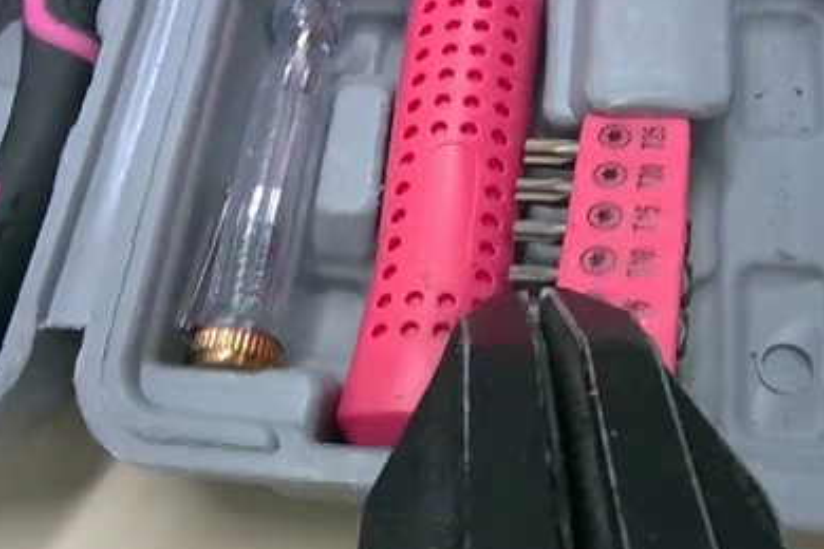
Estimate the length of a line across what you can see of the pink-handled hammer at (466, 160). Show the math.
Real span ≈ 2.0 cm
Edges: (390, 147), (521, 170)
Span in the image = √((521 - 390)² + (170 - 147)²) = 133 px
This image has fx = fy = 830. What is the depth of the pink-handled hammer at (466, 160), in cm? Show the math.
Depth = focal length · real span / span in the image = 830 · 2.0 / 133 = 12.5 cm
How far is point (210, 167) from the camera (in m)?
0.124
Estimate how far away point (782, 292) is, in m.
0.127
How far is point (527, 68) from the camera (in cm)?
12.9
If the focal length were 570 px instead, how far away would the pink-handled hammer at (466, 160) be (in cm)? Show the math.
Depth = focal length · real span / span in the image = 570 · 2.0 / 133 = 8.6 cm
